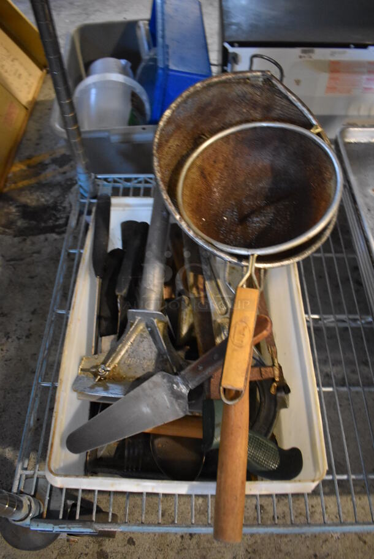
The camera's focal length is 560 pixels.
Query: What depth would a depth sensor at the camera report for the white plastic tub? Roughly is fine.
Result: 73 cm
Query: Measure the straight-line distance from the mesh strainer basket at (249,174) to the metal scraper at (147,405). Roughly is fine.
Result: 32 cm
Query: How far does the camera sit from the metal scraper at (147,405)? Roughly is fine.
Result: 64 cm
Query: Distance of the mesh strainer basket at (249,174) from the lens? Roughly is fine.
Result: 73 cm
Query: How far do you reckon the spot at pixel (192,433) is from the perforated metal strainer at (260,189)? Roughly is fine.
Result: 32 cm
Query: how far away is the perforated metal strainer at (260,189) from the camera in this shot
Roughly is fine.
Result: 73 cm
